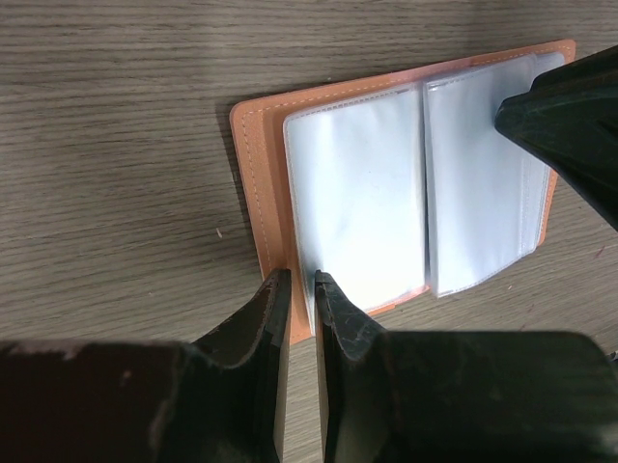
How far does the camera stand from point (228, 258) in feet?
0.468

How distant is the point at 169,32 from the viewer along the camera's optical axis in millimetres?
108

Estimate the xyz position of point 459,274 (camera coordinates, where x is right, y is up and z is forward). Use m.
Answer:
(0.070, -0.019, 0.178)

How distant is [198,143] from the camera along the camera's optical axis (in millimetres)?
123

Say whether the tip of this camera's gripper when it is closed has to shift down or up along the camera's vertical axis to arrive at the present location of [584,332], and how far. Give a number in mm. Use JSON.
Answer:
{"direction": "down", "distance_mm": 56}

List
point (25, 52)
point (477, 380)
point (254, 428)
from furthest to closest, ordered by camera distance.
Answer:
point (25, 52) > point (254, 428) > point (477, 380)

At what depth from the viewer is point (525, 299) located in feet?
0.767

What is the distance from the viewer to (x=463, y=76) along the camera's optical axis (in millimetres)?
143

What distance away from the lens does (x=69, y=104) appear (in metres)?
0.105

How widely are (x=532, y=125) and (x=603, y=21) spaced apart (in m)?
0.088

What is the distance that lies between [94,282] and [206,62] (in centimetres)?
8.1

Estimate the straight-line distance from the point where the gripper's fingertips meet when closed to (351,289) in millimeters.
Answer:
25

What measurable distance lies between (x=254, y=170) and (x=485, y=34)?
107 millimetres

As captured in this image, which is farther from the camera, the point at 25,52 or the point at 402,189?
the point at 402,189

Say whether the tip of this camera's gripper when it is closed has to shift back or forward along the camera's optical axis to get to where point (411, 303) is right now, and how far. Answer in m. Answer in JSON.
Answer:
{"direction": "forward", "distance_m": 0.044}

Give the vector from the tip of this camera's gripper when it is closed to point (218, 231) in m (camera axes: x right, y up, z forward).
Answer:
(-0.030, 0.019, -0.012)

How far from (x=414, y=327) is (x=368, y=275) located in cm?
5.9

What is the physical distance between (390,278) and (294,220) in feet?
0.181

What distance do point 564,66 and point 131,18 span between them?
0.146m

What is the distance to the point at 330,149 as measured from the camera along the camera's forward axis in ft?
0.440

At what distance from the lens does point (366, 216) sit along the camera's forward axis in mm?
150

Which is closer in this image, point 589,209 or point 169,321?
point 169,321

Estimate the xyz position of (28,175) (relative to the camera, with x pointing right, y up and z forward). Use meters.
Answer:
(-0.081, 0.017, 0.108)

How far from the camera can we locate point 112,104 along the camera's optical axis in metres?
0.109

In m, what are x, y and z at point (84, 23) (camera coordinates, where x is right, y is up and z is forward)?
(-0.060, 0.056, 0.099)

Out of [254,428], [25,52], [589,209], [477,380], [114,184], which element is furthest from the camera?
[589,209]

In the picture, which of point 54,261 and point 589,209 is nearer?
point 54,261
